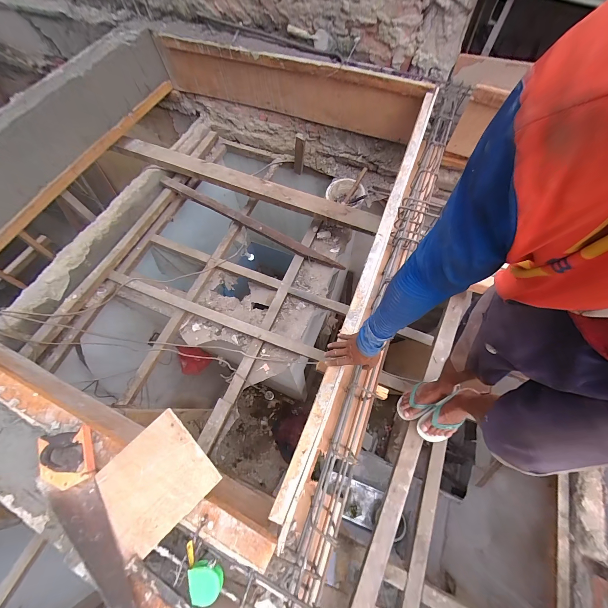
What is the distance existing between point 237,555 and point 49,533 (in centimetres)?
44.3

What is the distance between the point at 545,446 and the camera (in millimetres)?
505

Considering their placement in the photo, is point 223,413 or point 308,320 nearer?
point 223,413

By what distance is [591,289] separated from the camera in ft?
0.696

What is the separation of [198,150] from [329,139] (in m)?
0.944

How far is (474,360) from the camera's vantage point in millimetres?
639

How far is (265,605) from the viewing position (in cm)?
70.8

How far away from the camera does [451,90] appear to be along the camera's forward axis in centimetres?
133.1

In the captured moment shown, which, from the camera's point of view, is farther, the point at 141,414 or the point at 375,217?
the point at 375,217

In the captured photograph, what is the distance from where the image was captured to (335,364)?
2.353ft

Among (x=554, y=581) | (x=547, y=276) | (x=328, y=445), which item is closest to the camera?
(x=547, y=276)

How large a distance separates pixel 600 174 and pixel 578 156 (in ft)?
0.056

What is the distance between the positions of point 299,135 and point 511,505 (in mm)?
2414

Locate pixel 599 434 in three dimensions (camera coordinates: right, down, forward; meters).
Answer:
(0.501, 0.221, 0.438)

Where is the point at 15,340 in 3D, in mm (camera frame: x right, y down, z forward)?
(-1444, 184, 1292)

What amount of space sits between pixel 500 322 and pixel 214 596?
2.728ft

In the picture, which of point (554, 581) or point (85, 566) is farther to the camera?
point (554, 581)

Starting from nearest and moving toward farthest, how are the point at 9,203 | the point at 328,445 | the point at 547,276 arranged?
the point at 547,276, the point at 328,445, the point at 9,203

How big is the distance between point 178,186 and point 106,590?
1839 mm

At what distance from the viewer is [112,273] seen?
157.6cm

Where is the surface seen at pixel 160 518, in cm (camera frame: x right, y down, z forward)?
(-32.1, 47.9, 57.7)

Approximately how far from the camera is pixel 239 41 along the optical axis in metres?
1.478

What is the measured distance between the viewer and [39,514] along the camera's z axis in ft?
2.011
